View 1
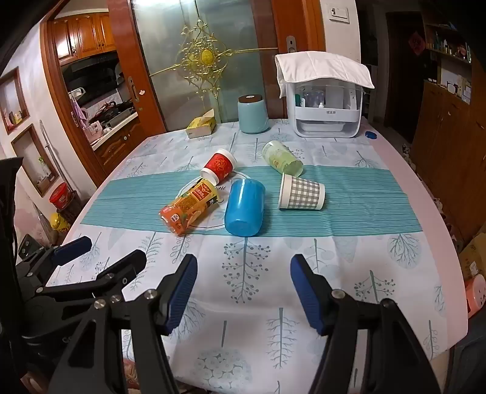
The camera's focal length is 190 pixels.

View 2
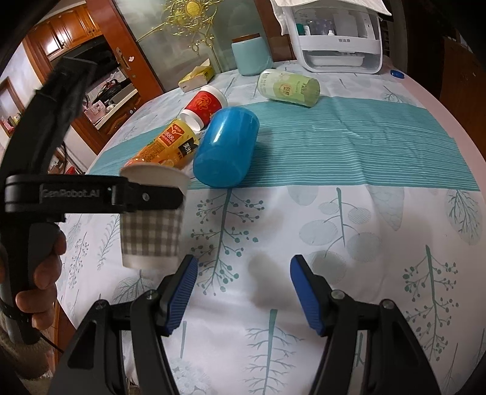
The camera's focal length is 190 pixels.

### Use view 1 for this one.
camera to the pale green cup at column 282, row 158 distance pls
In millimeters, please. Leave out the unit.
414

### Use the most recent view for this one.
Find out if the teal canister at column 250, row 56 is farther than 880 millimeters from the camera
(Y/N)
N

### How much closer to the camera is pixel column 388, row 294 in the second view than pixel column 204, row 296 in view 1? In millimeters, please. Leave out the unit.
161

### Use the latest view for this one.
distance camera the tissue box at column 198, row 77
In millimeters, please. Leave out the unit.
505

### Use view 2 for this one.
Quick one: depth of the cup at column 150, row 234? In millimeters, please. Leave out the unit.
135

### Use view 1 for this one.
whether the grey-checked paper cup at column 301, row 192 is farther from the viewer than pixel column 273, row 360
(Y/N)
Y

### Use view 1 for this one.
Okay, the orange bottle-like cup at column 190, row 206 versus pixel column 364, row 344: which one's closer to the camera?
pixel column 364, row 344

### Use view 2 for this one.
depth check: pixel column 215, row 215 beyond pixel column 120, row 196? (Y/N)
Y

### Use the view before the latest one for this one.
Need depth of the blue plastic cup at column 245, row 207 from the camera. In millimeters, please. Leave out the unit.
321

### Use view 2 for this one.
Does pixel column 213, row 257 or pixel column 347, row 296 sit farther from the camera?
pixel column 213, row 257

